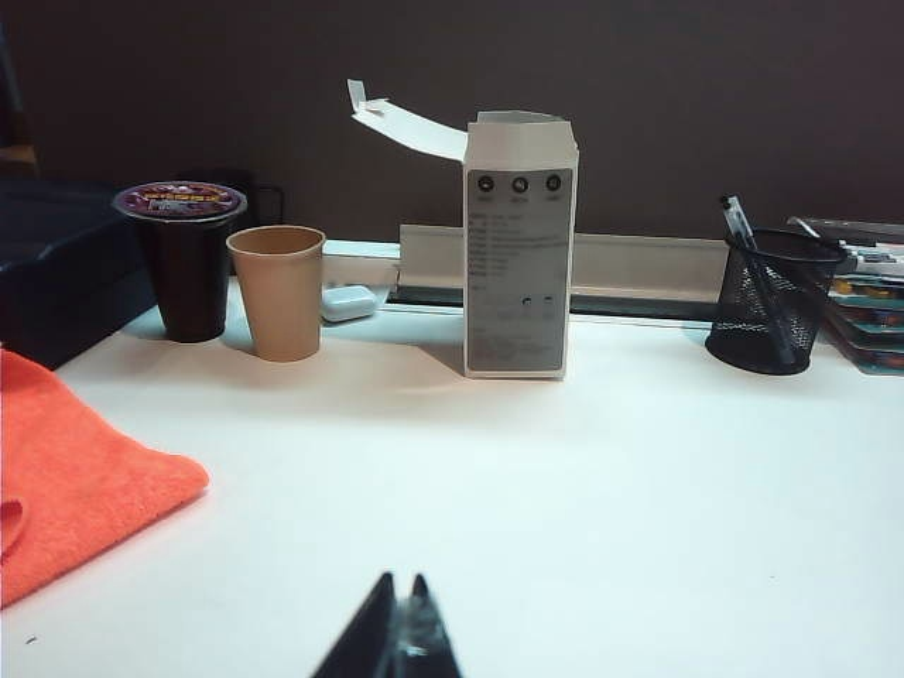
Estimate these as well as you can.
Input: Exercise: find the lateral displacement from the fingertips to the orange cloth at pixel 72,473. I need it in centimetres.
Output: Probably 20.9 cm left.
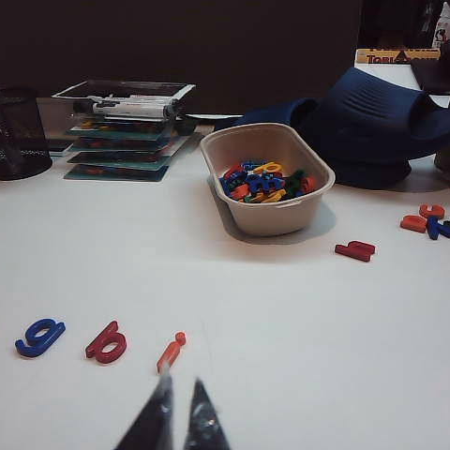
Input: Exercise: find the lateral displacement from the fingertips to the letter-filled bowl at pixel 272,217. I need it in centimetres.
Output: Probably 5.1 cm right.
